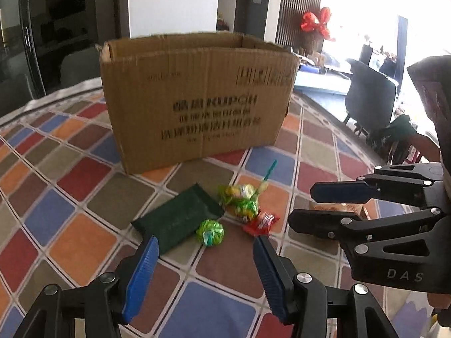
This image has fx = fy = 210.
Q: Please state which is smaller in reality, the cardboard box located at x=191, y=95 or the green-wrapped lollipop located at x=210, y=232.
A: green-wrapped lollipop
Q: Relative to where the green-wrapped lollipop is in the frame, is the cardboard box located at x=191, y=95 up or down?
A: up
